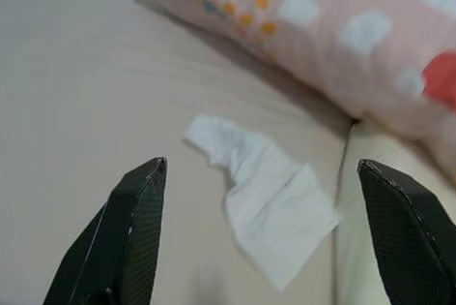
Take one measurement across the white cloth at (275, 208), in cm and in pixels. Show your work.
True span ≈ 15.2 cm
Edges: (224, 119), (306, 260)
Span in pixels = √((306 - 224)² + (260 - 119)²) = 163 px
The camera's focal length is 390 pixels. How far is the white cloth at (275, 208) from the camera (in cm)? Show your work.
Depth = focal length · true span / span in pixels = 390 · 15.2 / 163 = 36.4 cm
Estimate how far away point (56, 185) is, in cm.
35.8
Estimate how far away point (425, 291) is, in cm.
7.5
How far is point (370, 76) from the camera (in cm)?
36.8
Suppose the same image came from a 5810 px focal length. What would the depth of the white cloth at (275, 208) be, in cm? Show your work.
Depth = focal length · true span / span in pixels = 5810 · 15.2 / 163 = 541.8 cm
